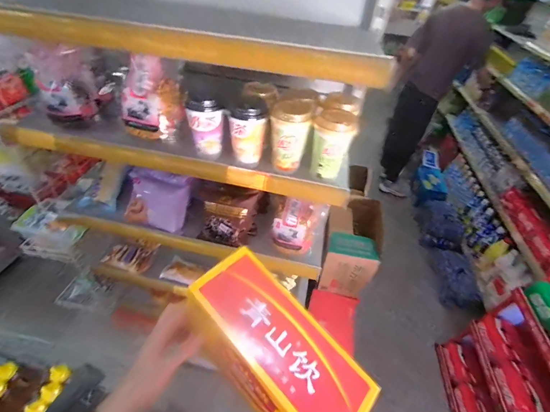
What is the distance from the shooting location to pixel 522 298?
3.701 feet

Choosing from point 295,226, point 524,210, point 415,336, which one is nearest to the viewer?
point 295,226

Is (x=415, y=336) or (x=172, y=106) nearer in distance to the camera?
(x=172, y=106)

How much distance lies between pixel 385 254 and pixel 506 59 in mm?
1675

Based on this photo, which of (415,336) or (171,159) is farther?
(415,336)

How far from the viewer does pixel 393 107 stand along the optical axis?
241.1cm

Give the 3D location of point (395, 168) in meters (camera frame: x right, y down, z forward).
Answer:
(1.092, -0.339, 2.467)

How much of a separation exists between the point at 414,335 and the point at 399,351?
0.500 feet

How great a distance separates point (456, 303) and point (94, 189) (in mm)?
1975

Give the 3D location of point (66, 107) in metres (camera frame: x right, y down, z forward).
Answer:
(-0.460, -0.218, 0.602)

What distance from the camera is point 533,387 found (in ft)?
3.444

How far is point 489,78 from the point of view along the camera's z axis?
2.185 m

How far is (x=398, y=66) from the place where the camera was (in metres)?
2.287

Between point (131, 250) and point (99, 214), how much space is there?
22.2 centimetres

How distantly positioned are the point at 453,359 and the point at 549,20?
2.135m

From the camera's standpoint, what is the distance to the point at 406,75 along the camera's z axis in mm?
2266

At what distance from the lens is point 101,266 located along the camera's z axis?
1.015m

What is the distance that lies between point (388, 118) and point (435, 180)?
2.337 ft

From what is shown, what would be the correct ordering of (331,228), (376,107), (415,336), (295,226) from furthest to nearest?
(376,107), (415,336), (331,228), (295,226)

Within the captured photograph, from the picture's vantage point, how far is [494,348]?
1.238 meters

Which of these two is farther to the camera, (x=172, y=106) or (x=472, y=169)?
(x=472, y=169)

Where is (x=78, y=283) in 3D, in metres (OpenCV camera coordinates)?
(-0.852, 0.336, 1.184)

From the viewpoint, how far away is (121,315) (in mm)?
1251
